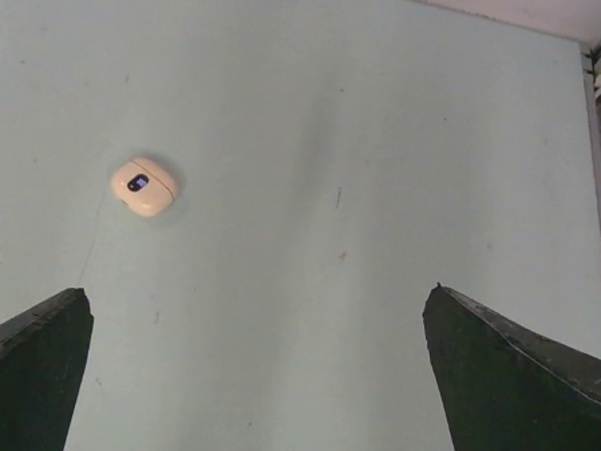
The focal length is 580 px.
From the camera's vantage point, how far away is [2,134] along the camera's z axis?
500 millimetres

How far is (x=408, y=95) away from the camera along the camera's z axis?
0.610m

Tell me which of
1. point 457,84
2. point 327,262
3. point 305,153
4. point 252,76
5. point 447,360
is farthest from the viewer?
point 457,84

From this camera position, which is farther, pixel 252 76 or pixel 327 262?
pixel 252 76

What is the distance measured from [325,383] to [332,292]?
76 millimetres

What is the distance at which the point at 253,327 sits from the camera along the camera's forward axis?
1.457 ft

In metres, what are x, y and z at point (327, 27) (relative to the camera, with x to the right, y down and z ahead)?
(0.029, -0.222, 0.652)

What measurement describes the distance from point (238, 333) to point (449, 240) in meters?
0.207

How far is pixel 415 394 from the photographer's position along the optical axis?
0.438 m

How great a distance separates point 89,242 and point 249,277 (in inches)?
5.28

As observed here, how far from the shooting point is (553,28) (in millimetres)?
725

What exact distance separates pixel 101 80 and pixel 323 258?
0.923 feet

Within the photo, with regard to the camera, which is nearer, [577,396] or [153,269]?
[577,396]

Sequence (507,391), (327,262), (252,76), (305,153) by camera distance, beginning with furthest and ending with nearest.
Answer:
1. (252,76)
2. (305,153)
3. (327,262)
4. (507,391)

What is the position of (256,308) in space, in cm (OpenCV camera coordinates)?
(-3.6, 6.5, 45.3)

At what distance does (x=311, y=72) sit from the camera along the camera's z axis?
1.988ft

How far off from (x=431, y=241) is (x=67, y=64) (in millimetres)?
389

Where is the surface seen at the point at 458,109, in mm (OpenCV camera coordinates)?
(163, -121, 612)

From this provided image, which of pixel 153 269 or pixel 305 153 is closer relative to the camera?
pixel 153 269

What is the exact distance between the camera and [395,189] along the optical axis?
0.541m

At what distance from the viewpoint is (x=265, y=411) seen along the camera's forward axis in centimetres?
41.1

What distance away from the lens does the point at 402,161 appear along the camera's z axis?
560mm

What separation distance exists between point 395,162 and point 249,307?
0.209 meters
